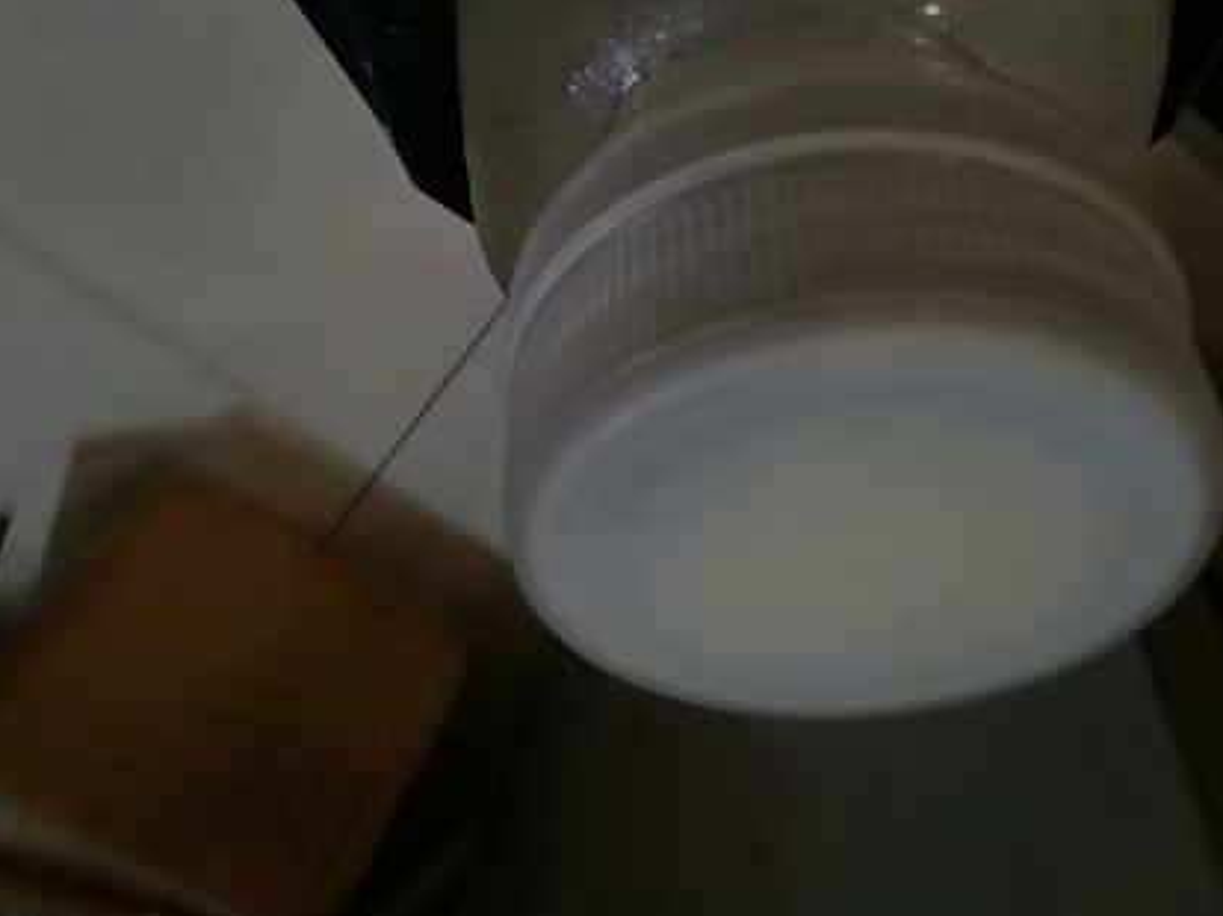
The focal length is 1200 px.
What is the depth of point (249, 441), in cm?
90.7
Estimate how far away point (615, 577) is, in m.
0.068
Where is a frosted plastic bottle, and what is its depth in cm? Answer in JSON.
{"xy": [864, 412], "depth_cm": 5.8}
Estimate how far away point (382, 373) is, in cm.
86.5
